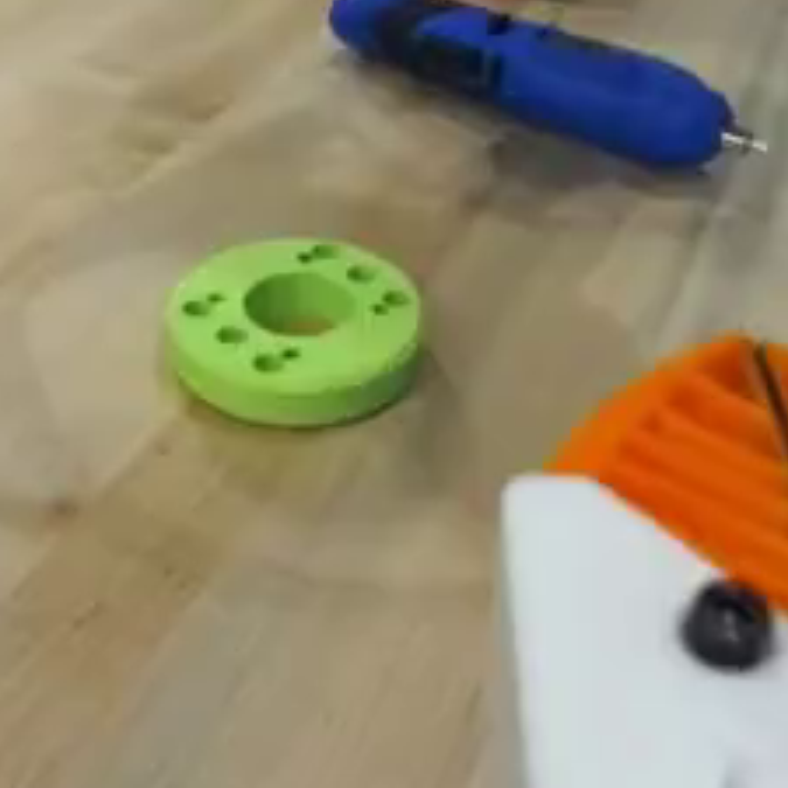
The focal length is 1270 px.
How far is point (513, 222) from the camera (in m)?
0.533
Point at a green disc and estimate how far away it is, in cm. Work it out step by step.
Pixel: (292, 316)
Edges: (166, 332), (422, 332)
Size in the image = 422 - 166 = 256 px
Real size ≈ 8.5 cm
Distance from the camera = focal length · real size / size in the image = 1270 · 8.5 / 256 = 42.2 cm
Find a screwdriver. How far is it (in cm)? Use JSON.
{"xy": [611, 96], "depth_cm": 56.2}
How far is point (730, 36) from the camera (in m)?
0.712
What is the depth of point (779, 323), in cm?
49.1
